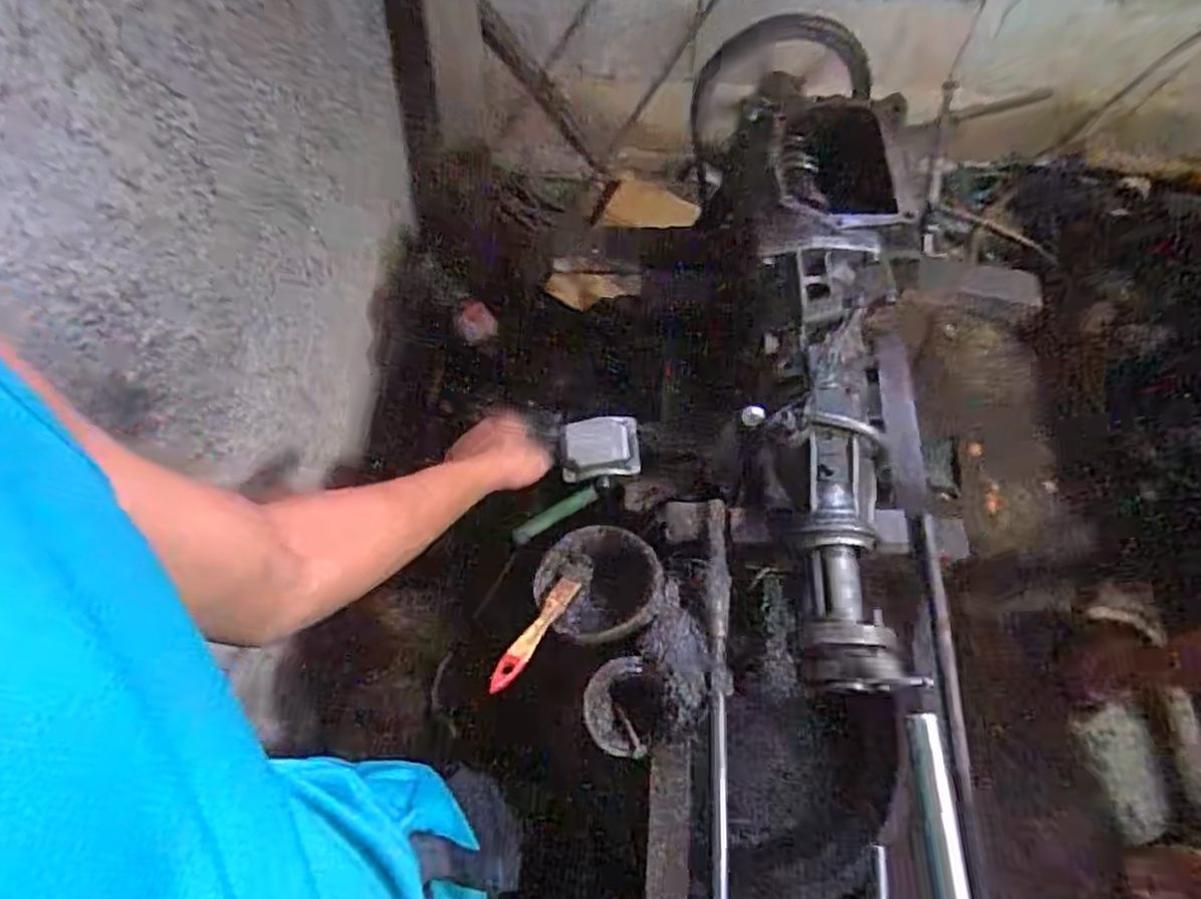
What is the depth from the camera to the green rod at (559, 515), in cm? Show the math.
Edges: (512, 540), (596, 490)
True size parallel to the image plane ≈ 11.4 cm
Size in the image = √((596 − 512)² + (540 − 490)²) = 98 px
Focal length ≈ 680 px
Distance = focal length × true size / size in the image = 680 × 11.4 / 98 = 79.1 cm
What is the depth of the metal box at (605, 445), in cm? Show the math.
Edges: (559, 449), (640, 449)
True size parallel to the image plane ≈ 9.3 cm
Size in the image = 640 − 559 = 81 px
Distance = focal length × true size / size in the image = 680 × 9.3 / 81 = 78.1 cm
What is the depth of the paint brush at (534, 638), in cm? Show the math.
Edges: (572, 577), (489, 693)
True size parallel to the image plane ≈ 13.7 cm
Size in the image = √((572 − 489)² + (693 − 577)²) = 143 px
Distance = focal length × true size / size in the image = 680 × 13.7 / 143 = 65.1 cm
